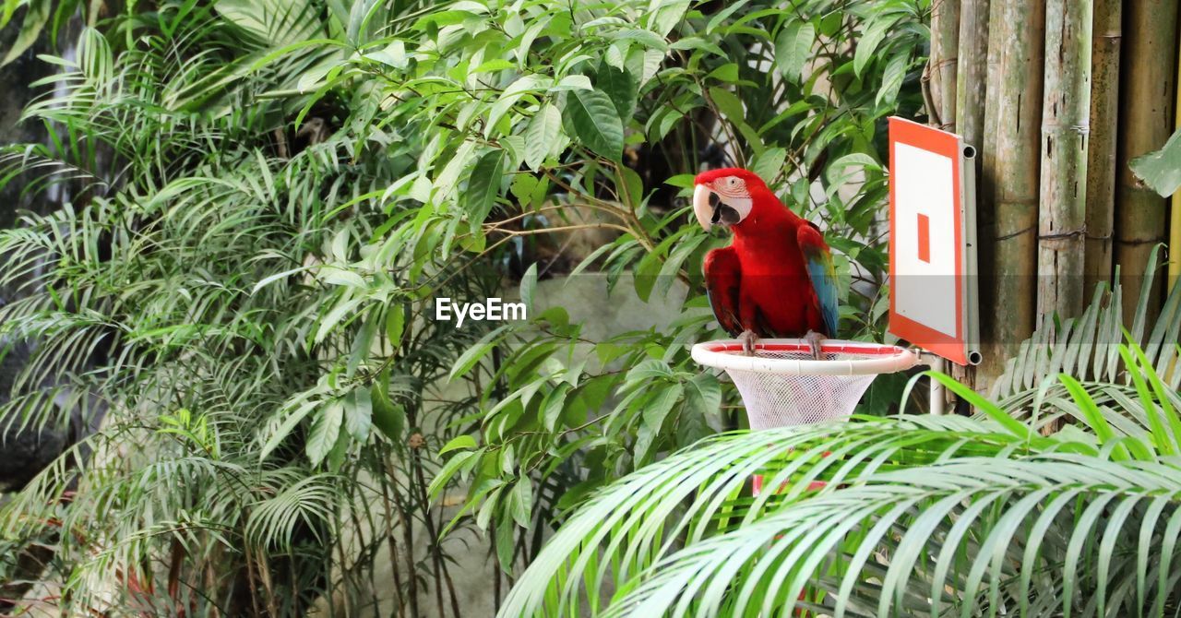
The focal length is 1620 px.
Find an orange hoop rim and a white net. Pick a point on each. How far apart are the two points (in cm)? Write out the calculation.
Orange hoop rim: pixel (805, 368), depth ~ 242.5 cm
White net: pixel (798, 391), depth ~ 254.5 cm
Offset in the image plane ~ 4.2 cm
Depth offset = 254.5 - 242.5 = 12.0 cm
Total distance = sqrt(offset in the image plane**2 + depth offset**2) = sqrt(4.2**2 + 12.0**2) = 12.7 cm
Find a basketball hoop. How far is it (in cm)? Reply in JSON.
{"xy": [801, 377], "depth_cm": 252.2}
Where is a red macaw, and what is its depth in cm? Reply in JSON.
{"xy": [764, 263], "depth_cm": 284.2}
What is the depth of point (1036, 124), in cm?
257.0
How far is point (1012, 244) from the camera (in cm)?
261.5
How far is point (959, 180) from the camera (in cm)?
257.2
